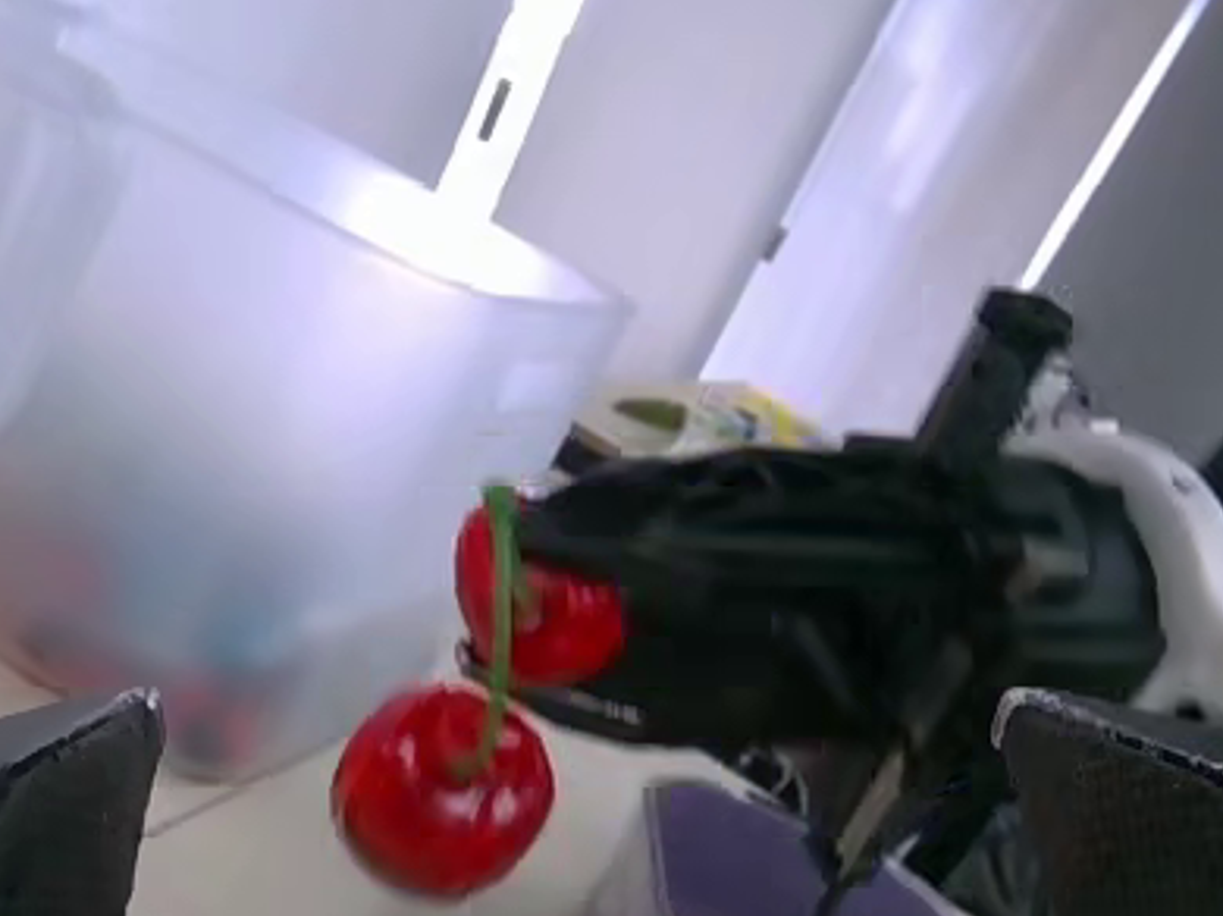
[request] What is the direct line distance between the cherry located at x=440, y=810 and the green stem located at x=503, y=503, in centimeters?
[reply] About 4.8 cm.
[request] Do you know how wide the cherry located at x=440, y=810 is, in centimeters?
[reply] About 2.5 cm.
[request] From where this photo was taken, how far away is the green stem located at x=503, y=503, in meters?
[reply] About 0.171 m.
